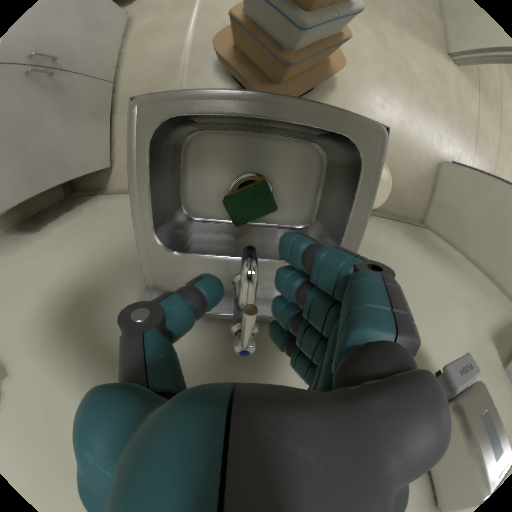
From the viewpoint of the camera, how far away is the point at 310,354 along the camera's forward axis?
130 millimetres

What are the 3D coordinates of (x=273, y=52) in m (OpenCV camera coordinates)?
(0.057, -0.663, 0.419)

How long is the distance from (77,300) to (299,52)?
36.37 inches

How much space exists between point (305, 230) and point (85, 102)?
1.20 metres

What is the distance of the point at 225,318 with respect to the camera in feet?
1.13

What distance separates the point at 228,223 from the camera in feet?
1.41

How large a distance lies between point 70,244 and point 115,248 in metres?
0.21

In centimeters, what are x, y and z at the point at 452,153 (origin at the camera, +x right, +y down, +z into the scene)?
(158.7, -82.8, 92.2)

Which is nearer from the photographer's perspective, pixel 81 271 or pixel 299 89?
pixel 81 271

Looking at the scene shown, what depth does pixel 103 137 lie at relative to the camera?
789 mm

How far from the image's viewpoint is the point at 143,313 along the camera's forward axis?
10.6cm

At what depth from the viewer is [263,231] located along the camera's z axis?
41.9 cm

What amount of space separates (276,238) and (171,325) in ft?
1.03

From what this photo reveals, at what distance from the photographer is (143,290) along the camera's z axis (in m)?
0.37

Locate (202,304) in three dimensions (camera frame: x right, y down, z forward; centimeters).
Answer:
(-3.9, 3.5, 14.0)

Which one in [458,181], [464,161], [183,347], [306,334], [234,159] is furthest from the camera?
[464,161]

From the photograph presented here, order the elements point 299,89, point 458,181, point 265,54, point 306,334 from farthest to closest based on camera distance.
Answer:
point 458,181 → point 299,89 → point 265,54 → point 306,334

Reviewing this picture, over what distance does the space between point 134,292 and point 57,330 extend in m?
0.19

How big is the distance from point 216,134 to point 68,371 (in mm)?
492

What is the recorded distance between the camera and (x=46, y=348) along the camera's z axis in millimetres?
192

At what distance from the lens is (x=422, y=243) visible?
85.4 cm

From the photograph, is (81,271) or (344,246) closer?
(344,246)

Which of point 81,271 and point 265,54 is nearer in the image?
point 81,271
